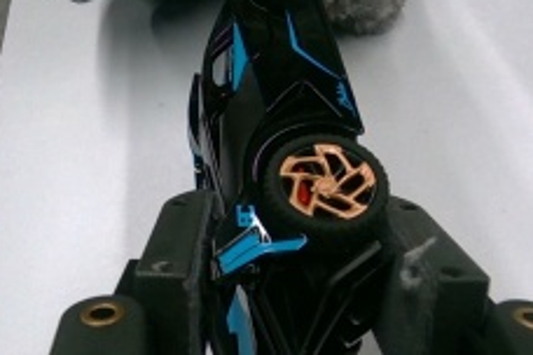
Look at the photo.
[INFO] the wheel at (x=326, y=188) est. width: 1.9 cm
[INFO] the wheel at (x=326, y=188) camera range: 7.7 cm
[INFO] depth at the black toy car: 8.0 cm
